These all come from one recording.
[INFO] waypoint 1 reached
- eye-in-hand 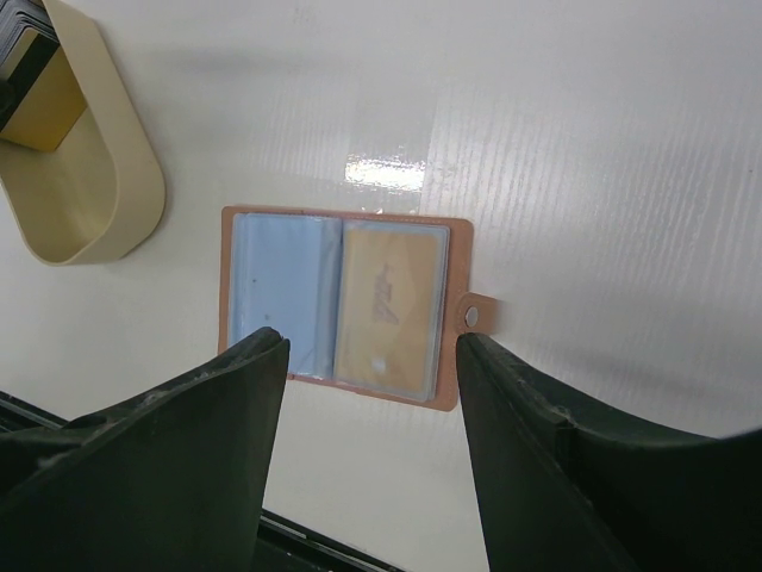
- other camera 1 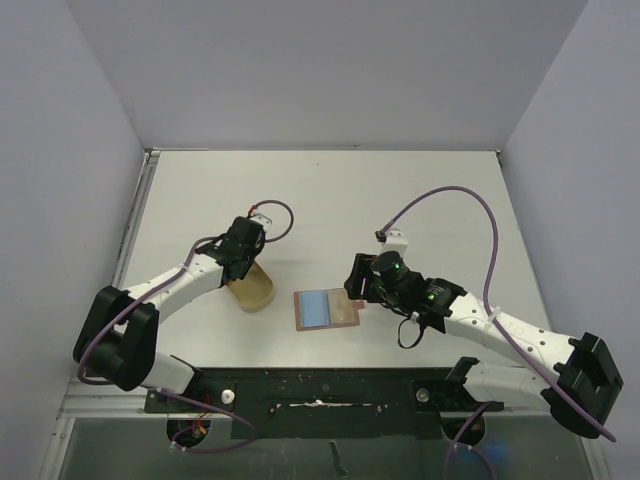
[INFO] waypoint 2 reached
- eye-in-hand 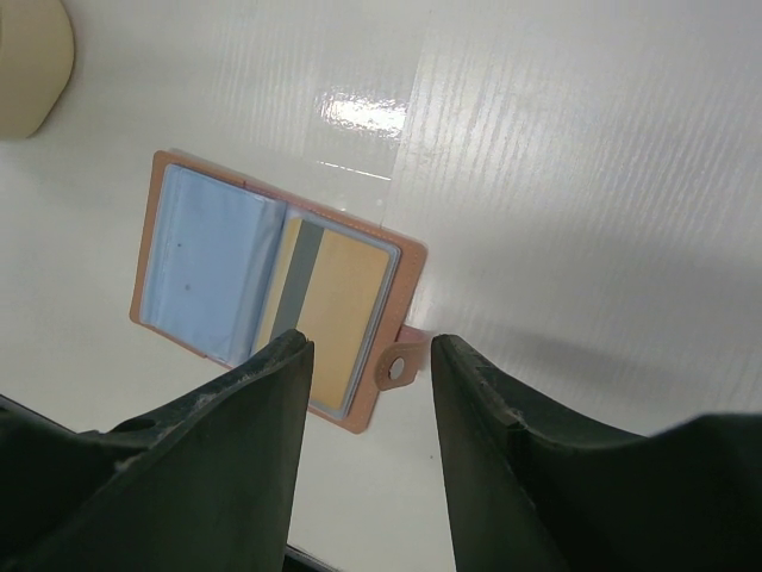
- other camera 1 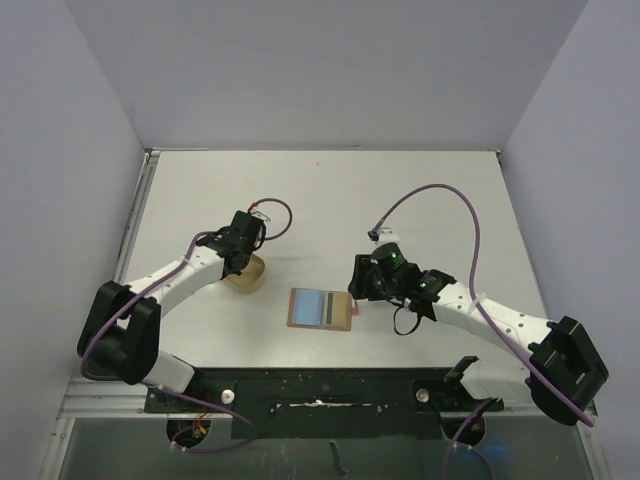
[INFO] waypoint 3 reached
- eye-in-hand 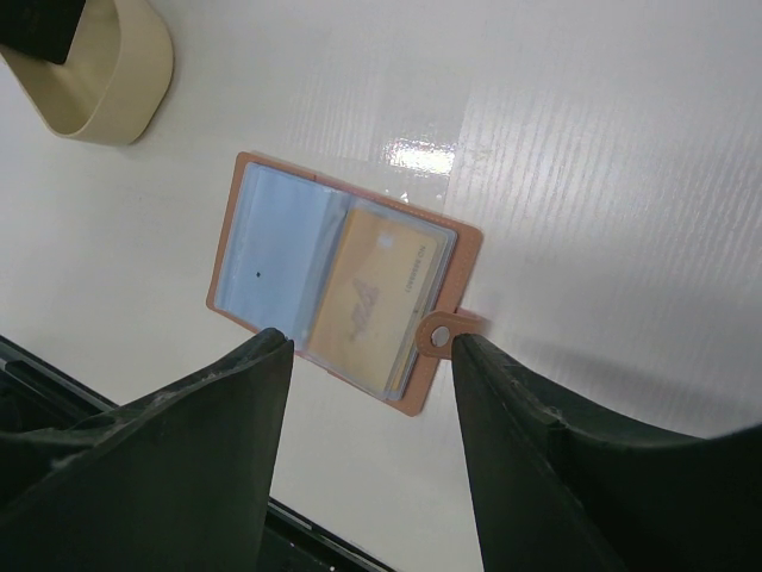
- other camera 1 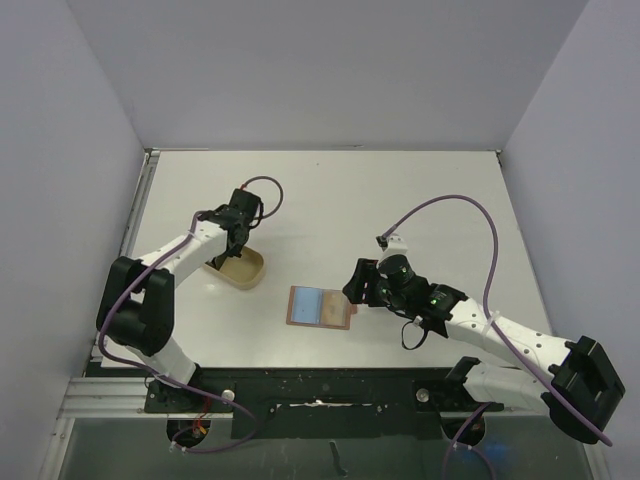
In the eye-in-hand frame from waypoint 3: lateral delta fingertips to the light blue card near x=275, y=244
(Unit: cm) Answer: 6 centimeters left
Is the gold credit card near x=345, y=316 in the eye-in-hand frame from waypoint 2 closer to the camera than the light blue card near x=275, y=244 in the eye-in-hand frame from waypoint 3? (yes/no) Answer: yes
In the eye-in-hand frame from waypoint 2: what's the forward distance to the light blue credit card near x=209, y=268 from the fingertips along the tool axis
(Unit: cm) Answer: 8 centimeters
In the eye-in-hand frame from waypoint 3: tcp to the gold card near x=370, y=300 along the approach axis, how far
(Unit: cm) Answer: 7 centimeters
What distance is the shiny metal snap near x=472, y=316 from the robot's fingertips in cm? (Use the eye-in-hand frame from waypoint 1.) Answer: 11 centimeters
